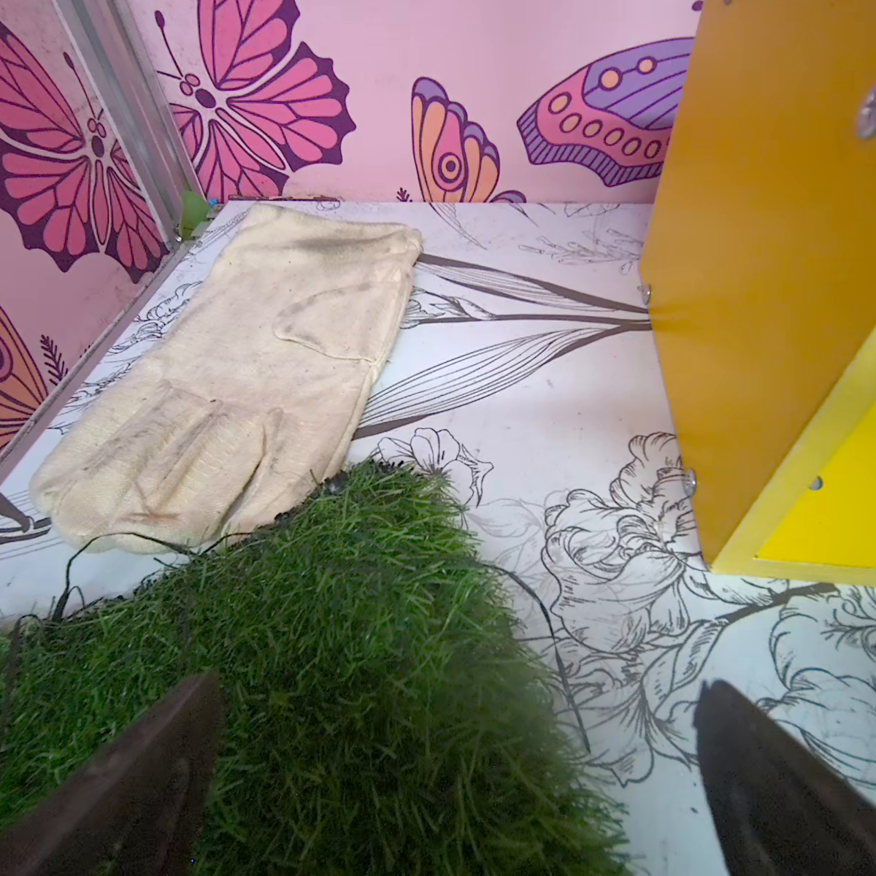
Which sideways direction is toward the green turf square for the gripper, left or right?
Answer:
left
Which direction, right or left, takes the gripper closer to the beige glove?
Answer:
left
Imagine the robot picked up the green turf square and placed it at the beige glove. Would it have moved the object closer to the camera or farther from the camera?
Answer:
farther
